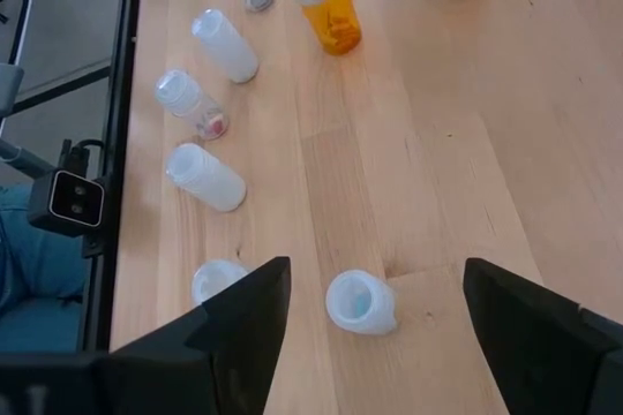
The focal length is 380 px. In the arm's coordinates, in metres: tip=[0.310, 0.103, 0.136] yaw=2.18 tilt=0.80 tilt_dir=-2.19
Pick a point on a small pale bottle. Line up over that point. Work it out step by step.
Small pale bottle: pixel (229, 51)
Spot straight below the gripper: (439, 319)
Offset right in the picture ≈ -0.156 m
Offset up in the picture ≈ 0.227 m
Picture right, in the arm's axes = (cos(yaw), sin(yaw)) = (cos(2.18), sin(2.18)) = (-0.572, 0.820)
Picture up, in the arm's axes = (-sin(yaw), cos(yaw)) = (-0.820, -0.572)
Move = offset right × picture right + offset up × picture up = -0.156 × (-0.572, 0.820) + 0.227 × (-0.820, -0.572) = (-0.097, -0.258) m
Goal = tip + move = (0.310, 0.103) + (-0.097, -0.258) = (0.213, -0.155) m
Length of the move = √((-0.097)² + (-0.258)²) = 0.276 m
Lined up already (within 0.02 m)? 0.276 ≥ 0.02, so no
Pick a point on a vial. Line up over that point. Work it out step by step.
Vial: pixel (182, 98)
Spot straight below the gripper: (439, 319)
Offset right in the picture ≈ -0.181 m
Offset up in the picture ≈ 0.171 m
Picture right, in the arm's axes = (cos(yaw), sin(yaw)) = (cos(2.18), sin(2.18)) = (-0.572, 0.820)
Picture up, in the arm's axes = (-sin(yaw), cos(yaw)) = (-0.820, -0.572)
Move = offset right × picture right + offset up × picture up = -0.181 × (-0.572, 0.820) + 0.171 × (-0.820, -0.572) = (-0.037, -0.246) m
Goal = tip + move = (0.310, 0.103) + (-0.037, -0.246) = (0.273, -0.143) m
Length of the move = √((-0.037)² + (-0.246)²) = 0.249 m
Lined up already (within 0.02 m)? 0.249 ≥ 0.02, so no
